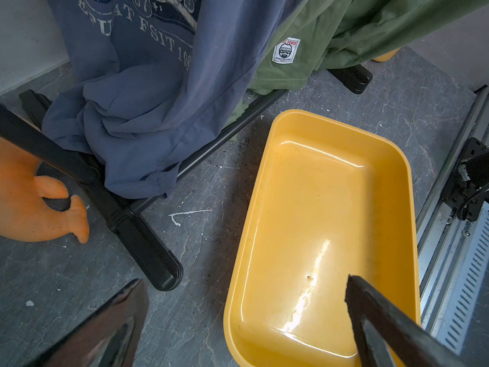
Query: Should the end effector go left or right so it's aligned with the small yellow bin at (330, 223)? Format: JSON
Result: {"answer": "right"}
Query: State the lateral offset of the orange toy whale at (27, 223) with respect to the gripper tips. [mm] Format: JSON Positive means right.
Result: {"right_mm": -283}
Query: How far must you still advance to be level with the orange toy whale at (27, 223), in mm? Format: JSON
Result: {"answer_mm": 149}
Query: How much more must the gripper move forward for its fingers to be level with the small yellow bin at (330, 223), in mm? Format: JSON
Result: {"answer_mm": 226}
